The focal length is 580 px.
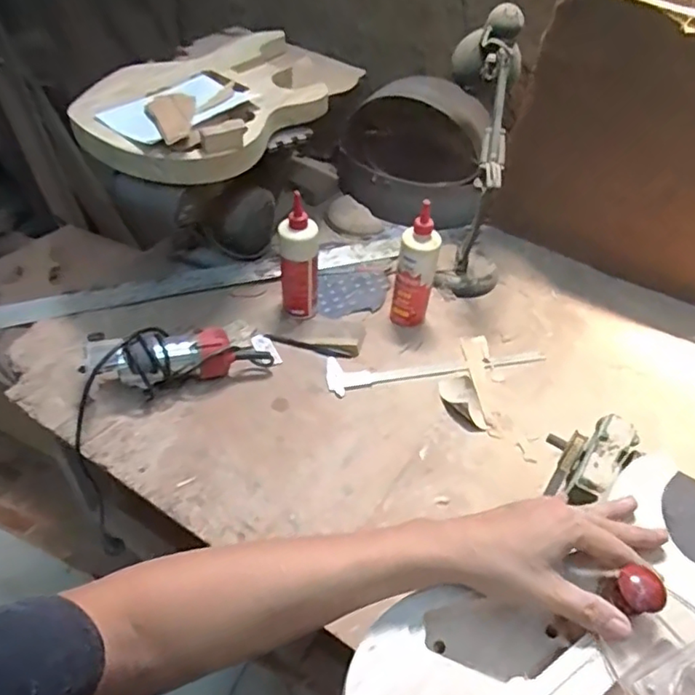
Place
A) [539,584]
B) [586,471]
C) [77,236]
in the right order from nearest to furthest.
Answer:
[539,584], [586,471], [77,236]

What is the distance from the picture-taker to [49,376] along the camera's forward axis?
936mm

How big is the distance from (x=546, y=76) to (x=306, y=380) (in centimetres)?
67.0

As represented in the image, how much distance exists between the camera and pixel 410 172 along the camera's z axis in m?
1.399

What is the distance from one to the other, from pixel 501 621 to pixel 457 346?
631 millimetres

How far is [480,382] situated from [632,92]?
0.572 meters

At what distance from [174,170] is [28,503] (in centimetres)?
108.4

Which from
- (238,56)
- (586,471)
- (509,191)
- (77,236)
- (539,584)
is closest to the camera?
(539,584)

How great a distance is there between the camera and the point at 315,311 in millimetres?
1068

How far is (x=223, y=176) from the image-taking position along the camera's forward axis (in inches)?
34.18

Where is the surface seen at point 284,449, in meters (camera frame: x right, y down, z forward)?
(-0.095, 0.154, 0.877)

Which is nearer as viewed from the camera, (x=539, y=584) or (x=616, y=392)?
(x=539, y=584)

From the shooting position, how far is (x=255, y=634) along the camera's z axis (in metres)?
0.382

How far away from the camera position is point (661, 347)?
1071 mm

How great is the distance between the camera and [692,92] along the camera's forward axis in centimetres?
99.8

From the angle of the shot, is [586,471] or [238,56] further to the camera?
[238,56]

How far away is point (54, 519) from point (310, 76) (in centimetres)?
122.8

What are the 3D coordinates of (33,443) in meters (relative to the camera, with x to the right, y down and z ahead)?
(-0.843, 0.258, 1.552)

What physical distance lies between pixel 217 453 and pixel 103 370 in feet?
0.695

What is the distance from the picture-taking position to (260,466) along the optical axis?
85.5 cm

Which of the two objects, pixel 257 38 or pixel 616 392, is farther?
pixel 257 38

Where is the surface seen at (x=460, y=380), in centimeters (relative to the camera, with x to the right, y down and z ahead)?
(19.0, 5.5, 98.1)

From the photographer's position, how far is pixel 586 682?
397 millimetres
